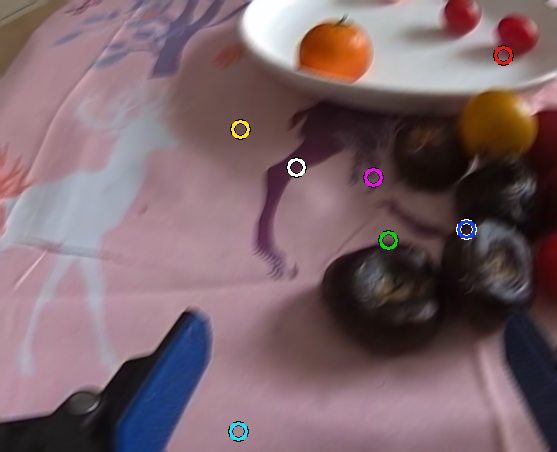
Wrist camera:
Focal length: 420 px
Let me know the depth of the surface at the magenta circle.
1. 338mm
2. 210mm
2. 210mm
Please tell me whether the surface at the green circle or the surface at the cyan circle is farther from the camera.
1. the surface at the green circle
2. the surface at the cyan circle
1. the surface at the green circle
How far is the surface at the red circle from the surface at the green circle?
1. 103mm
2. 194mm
2. 194mm
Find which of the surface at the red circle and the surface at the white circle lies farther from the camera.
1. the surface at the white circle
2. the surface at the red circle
2. the surface at the red circle
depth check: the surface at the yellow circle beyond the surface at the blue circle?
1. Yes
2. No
1. Yes
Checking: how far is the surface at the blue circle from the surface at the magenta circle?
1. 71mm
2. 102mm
1. 71mm
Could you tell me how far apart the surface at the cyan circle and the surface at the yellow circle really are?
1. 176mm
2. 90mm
1. 176mm
